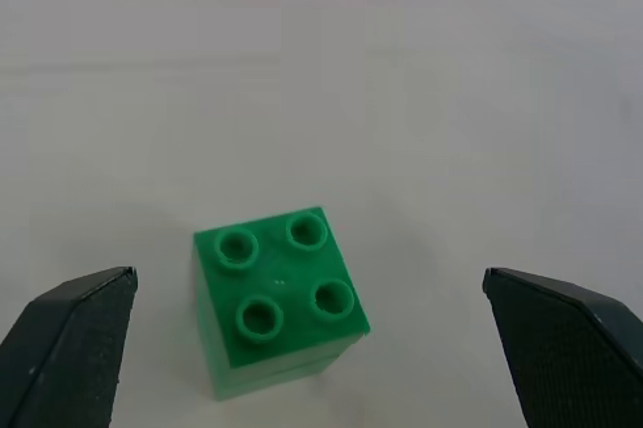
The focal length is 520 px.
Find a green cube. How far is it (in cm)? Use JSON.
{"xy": [278, 310], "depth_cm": 10.6}
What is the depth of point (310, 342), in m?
0.107
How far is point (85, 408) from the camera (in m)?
0.073
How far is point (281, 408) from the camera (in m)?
0.128
